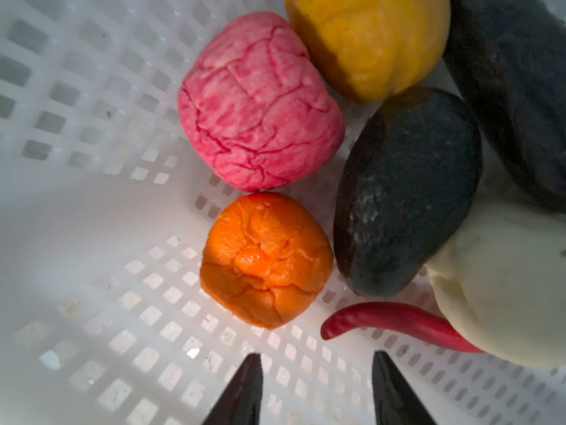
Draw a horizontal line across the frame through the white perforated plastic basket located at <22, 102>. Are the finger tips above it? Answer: no
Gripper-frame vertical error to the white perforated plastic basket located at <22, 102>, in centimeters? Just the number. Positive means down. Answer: -7.9
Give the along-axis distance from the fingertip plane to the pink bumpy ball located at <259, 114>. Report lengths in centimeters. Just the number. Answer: 4.1
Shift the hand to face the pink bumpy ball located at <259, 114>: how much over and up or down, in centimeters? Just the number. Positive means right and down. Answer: -1.8, -7.3
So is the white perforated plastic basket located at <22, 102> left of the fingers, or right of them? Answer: left
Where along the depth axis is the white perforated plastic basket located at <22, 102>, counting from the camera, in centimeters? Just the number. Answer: 8.1
